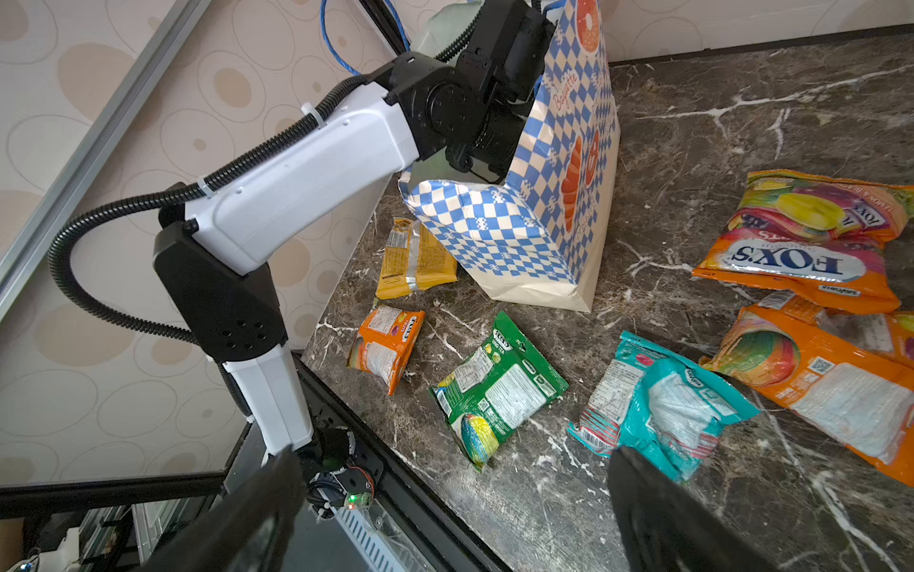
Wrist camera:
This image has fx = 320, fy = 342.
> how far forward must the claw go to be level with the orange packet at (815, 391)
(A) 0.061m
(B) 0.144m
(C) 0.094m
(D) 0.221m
B
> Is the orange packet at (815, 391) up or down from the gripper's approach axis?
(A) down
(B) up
A
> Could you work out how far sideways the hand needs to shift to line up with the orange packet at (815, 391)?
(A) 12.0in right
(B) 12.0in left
A
